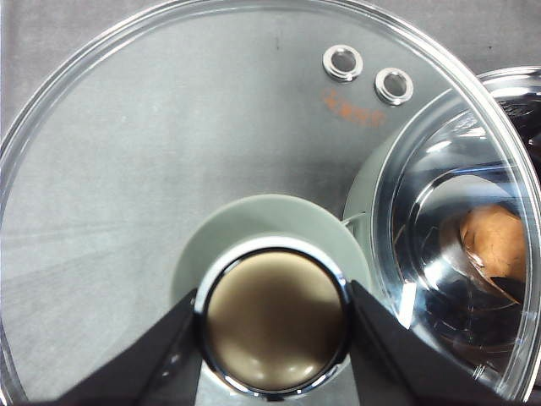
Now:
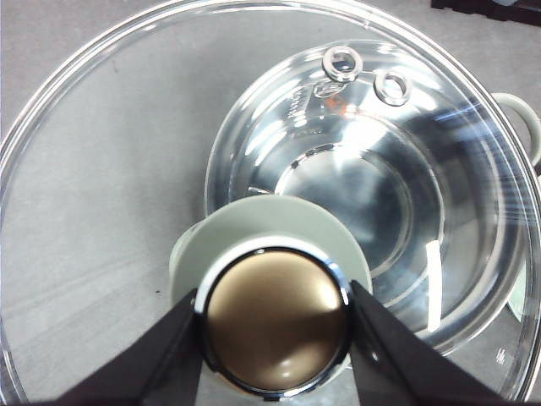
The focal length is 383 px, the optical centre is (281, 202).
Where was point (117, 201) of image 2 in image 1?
[252, 173]
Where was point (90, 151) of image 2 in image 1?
[238, 120]
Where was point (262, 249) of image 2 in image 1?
moved
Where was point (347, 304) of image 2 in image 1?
on the gripper
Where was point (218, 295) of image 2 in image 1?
moved
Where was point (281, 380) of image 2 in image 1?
moved
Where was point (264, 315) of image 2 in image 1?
moved
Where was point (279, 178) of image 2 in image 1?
[421, 189]
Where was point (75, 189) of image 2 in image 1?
[217, 152]
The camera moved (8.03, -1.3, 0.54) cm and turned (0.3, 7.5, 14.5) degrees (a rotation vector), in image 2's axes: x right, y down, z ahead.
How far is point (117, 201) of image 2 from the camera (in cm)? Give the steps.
Match in image 1: (252, 173)
Lens distortion: small
Without the rotation = (252, 173) rotated by (-0.3, -7.5, -14.5) degrees = (195, 189)
Shift in x = 195 − 117 = 78 px
Pixels from centre = 195 − 281 = -86 px
Depth = (focal length × move right − pixels from centre × move ahead) ÷ shift = (383 × 8.03 − (-86) × 0.54) ÷ 78 = (3075.49 − (-46.44)) ÷ 78 = 3121.93 ÷ 78 = 40.0 cm
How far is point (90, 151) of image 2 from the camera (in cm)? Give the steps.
Match in image 1: (238, 120)
Lens distortion: small
Without the rotation = (238, 120) rotated by (-0.3, -7.5, -14.5) degrees = (167, 140)
Shift in x = 167 − 90 = 77 px
Pixels from centre = 167 − 281 = -114 px
Depth = (focal length × move right − pixels from centre × move ahead) ÷ shift = (383 × 8.03 − (-114) × 0.54) ÷ 77 = (3075.49 − (-61.56)) ÷ 77 = 3137.05 ÷ 77 = 40.7 cm
